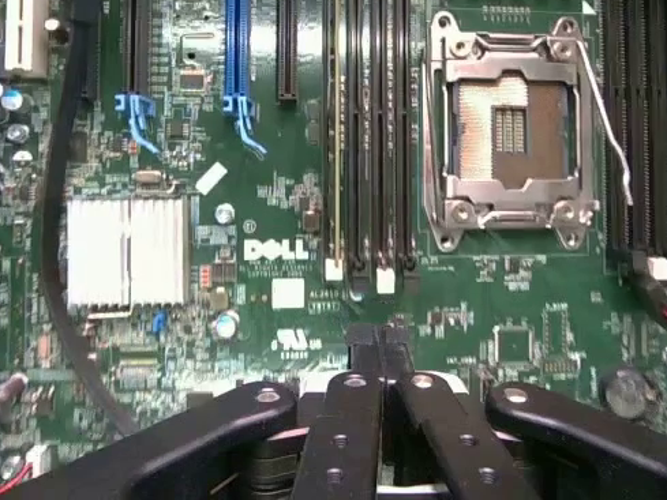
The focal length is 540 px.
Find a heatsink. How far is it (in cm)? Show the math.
Pixel: (128, 241)
Edge pixels: (67, 252), (188, 252)
Size in pixels = 188 − 67 = 121 px
Real size ≈ 4.7 cm
Depth = focal length × real size / size in pixels = 540 × 4.7 / 121 = 21.0 cm
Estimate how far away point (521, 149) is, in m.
0.233
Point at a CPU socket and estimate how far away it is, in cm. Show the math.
Pixel: (508, 128)
Edge pixels: (508, 34), (512, 228)
Size in pixels = √((512 − 508)² + (228 − 34)²) = 194 px
Real size ≈ 8.4 cm
Depth = focal length × real size / size in pixels = 540 × 8.4 / 194 = 23.4 cm
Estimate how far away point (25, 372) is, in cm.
21.1
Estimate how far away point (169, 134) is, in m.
0.219
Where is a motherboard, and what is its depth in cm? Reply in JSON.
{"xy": [371, 105], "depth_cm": 22.5}
